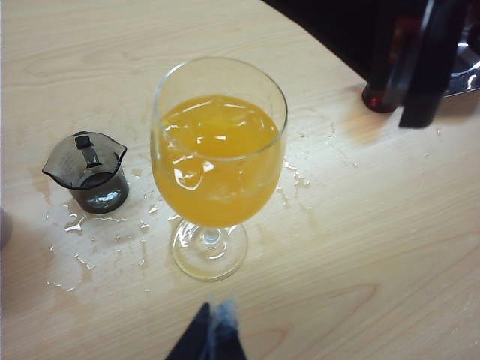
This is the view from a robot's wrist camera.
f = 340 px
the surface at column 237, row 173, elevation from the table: 7 inches.
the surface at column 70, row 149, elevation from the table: 2 inches.
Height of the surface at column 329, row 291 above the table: 0 inches.
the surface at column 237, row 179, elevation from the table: 7 inches.
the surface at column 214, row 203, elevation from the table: 6 inches.
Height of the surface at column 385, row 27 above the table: 10 inches.
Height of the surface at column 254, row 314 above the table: 0 inches.
